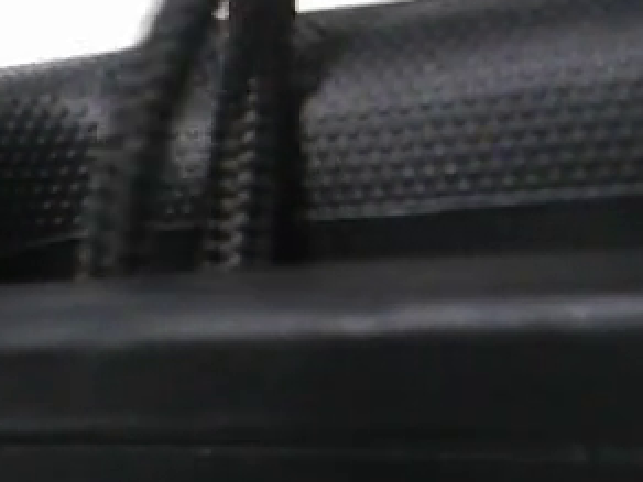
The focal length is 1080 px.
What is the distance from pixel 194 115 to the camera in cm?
10.2

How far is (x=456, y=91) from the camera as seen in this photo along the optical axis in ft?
0.315

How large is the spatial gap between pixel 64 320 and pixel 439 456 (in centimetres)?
3.0

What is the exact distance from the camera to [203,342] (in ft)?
0.262

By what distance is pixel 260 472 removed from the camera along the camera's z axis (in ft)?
0.264

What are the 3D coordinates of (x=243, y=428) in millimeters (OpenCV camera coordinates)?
(-6, 14, 80)

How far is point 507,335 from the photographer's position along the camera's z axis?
75 millimetres

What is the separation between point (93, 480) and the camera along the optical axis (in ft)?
0.274

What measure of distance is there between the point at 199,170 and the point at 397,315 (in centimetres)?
3.2

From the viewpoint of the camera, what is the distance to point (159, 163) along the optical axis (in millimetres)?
100

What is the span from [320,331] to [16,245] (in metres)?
0.040

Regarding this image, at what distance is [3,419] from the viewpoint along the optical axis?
84mm

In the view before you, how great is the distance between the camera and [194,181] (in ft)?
0.332

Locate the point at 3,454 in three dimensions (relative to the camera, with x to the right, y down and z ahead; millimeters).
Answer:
(-26, 17, 85)

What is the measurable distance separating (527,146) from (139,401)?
0.127ft

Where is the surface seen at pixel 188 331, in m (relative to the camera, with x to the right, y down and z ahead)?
(-0.010, 0.007, 0.080)

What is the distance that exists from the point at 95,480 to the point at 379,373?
0.025 metres
